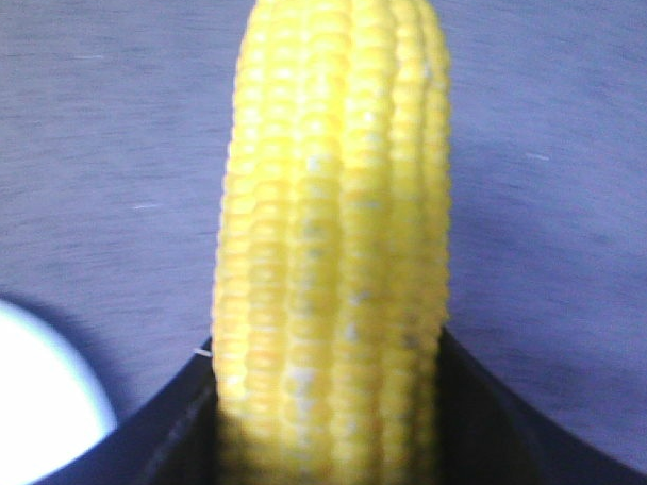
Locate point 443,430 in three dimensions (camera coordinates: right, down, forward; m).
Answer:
(0.017, 0.027, 0.076)

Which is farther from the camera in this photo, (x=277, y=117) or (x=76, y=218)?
(x=76, y=218)

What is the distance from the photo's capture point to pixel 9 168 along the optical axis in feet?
0.89

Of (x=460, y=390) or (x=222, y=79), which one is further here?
(x=222, y=79)

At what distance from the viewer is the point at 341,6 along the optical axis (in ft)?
0.31

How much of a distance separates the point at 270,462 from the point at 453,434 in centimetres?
2.8

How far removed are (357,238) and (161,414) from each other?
1.56 inches

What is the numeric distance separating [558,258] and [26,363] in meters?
0.25

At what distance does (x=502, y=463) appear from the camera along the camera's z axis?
0.07m

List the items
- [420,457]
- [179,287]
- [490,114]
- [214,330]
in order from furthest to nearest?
[490,114] → [179,287] → [214,330] → [420,457]

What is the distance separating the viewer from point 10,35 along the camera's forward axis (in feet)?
0.95

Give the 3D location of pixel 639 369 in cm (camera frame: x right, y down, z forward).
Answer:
(14.5, 5.8, 24.6)

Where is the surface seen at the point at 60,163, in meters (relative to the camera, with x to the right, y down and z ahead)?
(-0.137, -0.041, 0.272)

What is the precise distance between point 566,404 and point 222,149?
206 millimetres

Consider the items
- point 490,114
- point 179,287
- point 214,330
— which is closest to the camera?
point 214,330

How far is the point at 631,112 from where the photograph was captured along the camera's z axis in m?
0.28

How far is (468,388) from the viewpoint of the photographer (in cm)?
8.6

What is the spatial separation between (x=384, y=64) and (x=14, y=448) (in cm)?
23.9

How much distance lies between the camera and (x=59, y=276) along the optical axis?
0.26 metres

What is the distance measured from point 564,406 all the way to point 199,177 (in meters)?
0.21

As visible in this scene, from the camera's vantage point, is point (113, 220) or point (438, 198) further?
point (113, 220)

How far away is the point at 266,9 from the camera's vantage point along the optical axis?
0.10 m

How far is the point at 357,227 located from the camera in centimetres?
8.6
